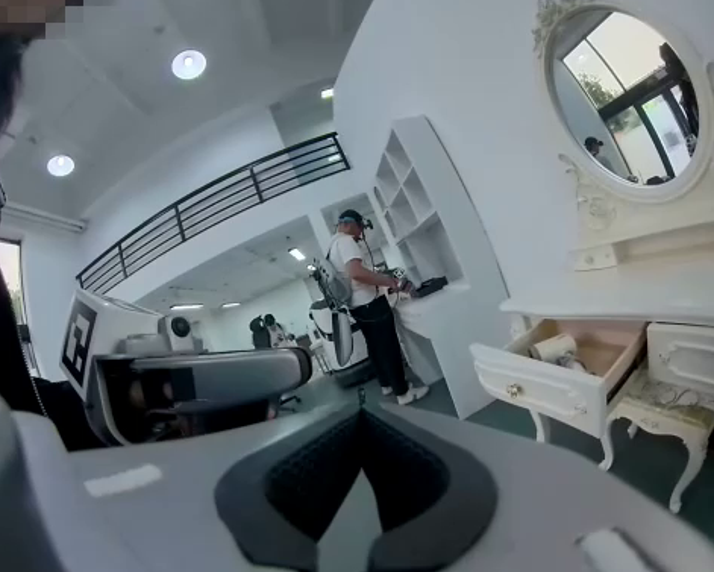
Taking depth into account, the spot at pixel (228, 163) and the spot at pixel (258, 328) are 3.09 metres apart.
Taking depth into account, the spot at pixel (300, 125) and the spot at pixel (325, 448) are 5.18 metres apart.
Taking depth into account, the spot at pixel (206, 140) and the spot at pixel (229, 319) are 3.87 metres apart.
